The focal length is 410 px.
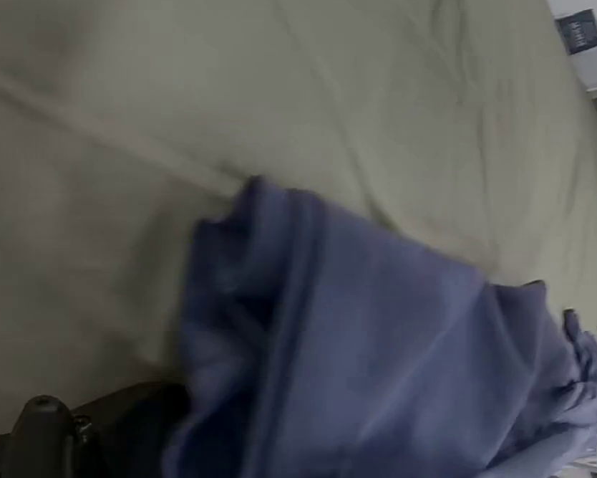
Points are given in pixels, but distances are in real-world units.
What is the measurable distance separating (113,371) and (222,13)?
140mm

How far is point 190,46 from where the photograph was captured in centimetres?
14.5

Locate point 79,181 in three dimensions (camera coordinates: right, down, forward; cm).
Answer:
(-6.6, -1.5, 11.2)

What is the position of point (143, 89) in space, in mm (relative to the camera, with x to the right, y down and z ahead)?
(-56, -49, 131)

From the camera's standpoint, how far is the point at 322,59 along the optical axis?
0.640ft

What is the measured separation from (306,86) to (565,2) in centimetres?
124.7

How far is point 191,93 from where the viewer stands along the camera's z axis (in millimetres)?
146

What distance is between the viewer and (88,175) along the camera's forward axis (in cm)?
11.4

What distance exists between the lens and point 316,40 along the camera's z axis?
0.19 metres

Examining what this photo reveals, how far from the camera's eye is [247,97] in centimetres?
16.3

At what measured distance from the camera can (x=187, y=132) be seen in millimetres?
144

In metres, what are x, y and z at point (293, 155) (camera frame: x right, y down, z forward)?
(-0.003, -0.037, 0.178)

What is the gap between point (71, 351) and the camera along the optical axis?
102 millimetres

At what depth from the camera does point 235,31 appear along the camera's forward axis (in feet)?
0.52

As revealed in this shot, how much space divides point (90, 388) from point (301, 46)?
0.553ft
